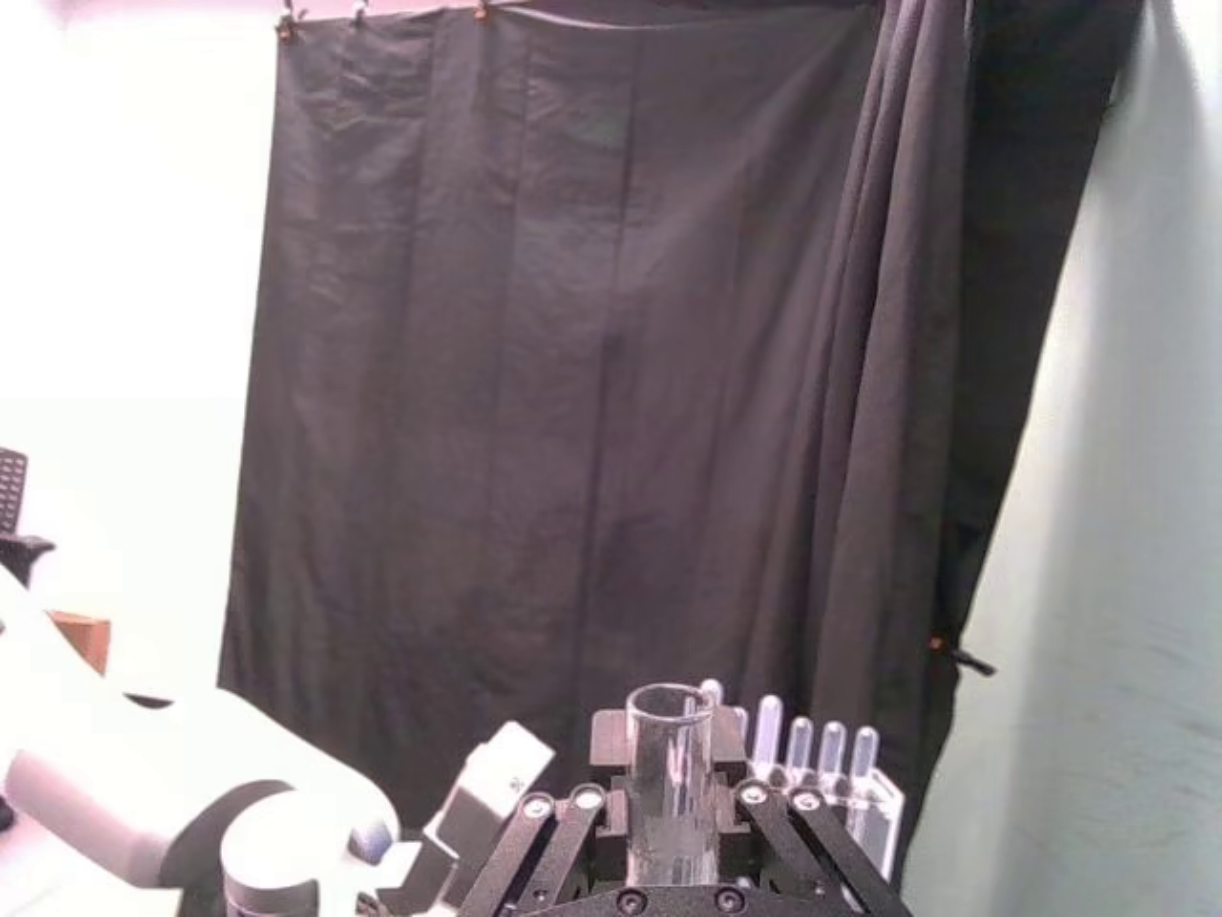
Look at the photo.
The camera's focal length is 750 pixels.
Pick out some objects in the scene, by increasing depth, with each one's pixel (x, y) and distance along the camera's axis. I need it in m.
1. black curtain: [1045, 81]; 1.052 m
2. black clamp: [959, 656]; 1.099 m
3. black curtain: [602, 350]; 1.246 m
4. black office chair: [18, 553]; 2.062 m

